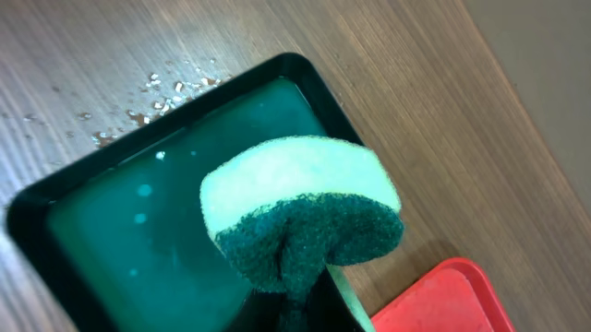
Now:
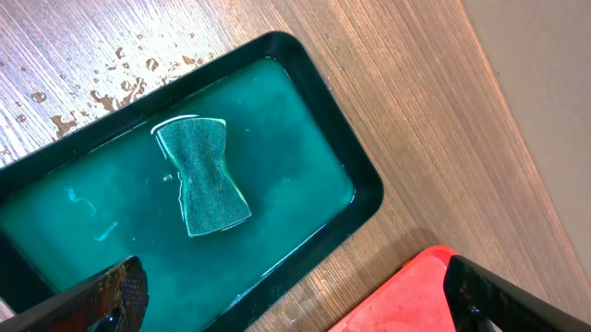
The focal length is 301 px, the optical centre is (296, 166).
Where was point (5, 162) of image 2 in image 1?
[54, 170]
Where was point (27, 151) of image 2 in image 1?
[73, 161]
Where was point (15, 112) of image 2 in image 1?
[64, 130]
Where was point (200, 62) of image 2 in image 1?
[221, 82]
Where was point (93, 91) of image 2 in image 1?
[128, 110]
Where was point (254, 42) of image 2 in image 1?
[268, 64]
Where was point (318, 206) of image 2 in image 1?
hidden
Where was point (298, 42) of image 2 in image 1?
[309, 63]
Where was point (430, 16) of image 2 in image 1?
[440, 33]
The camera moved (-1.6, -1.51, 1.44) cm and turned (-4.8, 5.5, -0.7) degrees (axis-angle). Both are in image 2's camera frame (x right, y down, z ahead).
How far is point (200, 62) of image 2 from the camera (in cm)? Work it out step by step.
Same point in image 1: (221, 82)
Lens distortion: small
Corrected for the turn = (221, 82) rotated by (4.8, -5.5, 0.7) degrees = (188, 50)
Disparity in x = 188 - 200 = -12 px
Pixels from centre = 188 - 296 = -108 px
Depth = (focal length * move right - pixels from centre * move ahead) / disparity = (301 * (-1.6) - (-108) * 1.44) / (-12) = (-481.6 - (-155.52)) / (-12) = -326.08 / (-12) = 27.2 cm
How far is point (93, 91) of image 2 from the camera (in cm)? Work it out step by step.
Same point in image 1: (128, 110)
Lens distortion: small
Corrected for the turn = (128, 110) rotated by (4.8, -5.5, 0.7) degrees = (85, 77)
Disparity in y = 77 - 91 = -14 px
Pixels from centre = 77 - 166 = -89 px
Depth = (focal length * move down - pixels from centre * move ahead) / disparity = (301 * (-1.51) - (-89) * 1.44) / (-14) = (-454.51 - (-128.16)) / (-14) = -326.35 / (-14) = 23.3 cm
